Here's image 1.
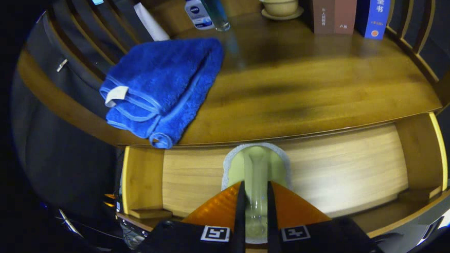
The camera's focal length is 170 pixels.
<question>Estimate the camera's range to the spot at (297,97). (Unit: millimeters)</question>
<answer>It's roughly 184 millimeters from the lens.</answer>
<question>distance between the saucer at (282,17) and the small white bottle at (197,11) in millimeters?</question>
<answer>Roughly 185 millimeters in a straight line.</answer>
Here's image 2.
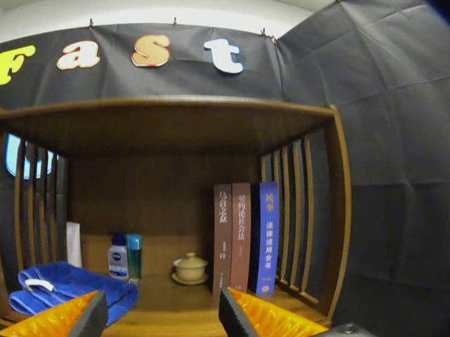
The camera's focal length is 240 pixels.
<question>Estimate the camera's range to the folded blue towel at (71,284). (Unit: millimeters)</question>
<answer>I'd say 297 millimeters.</answer>
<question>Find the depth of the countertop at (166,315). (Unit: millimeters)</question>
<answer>That's 338 millimeters.</answer>
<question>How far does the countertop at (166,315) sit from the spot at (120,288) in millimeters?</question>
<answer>Close to 99 millimeters.</answer>
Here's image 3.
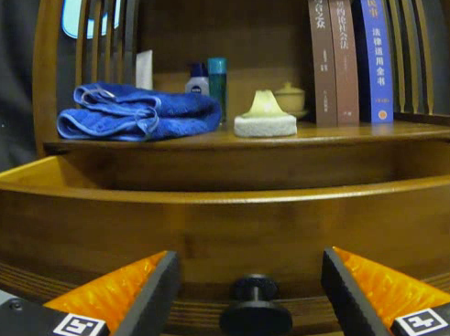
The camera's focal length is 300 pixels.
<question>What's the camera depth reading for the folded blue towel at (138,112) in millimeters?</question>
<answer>It's 330 millimeters away.</answer>
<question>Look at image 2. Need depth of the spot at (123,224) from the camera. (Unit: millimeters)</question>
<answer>Estimated at 563 millimeters.</answer>
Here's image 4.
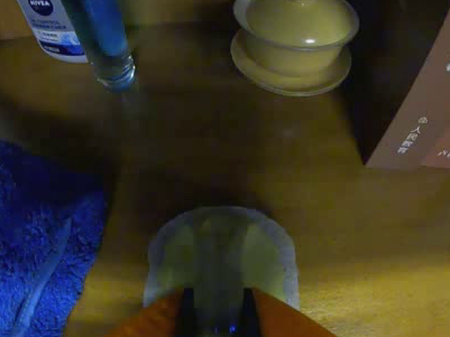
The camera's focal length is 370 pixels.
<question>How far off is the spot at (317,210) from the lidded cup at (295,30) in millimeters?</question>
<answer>Roughly 122 millimeters.</answer>
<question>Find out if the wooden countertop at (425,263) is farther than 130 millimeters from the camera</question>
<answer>yes</answer>
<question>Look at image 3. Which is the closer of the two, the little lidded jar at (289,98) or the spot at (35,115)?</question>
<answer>The spot at (35,115), I think.</answer>
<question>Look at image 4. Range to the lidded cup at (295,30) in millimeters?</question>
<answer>It's roughly 199 millimeters from the lens.</answer>
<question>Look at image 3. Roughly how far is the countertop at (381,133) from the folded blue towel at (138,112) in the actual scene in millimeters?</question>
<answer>Straight line: 277 millimeters.</answer>
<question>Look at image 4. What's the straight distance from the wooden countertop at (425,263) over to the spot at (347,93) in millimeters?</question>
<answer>It comes to 146 millimeters.</answer>
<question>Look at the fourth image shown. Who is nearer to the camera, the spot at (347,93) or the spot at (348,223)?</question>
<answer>Pretty sure it's the spot at (348,223).</answer>
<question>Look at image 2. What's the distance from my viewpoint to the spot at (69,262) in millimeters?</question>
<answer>It's about 439 millimeters away.</answer>
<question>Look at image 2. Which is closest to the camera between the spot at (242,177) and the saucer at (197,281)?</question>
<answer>The saucer at (197,281) is the nearer one.</answer>
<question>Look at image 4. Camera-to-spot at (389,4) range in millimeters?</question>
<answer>Depth: 168 millimeters.</answer>
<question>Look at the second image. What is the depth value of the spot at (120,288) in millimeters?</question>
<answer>Looks like 337 millimeters.</answer>
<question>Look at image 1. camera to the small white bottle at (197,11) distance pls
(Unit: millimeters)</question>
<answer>Estimated at 282 millimeters.</answer>
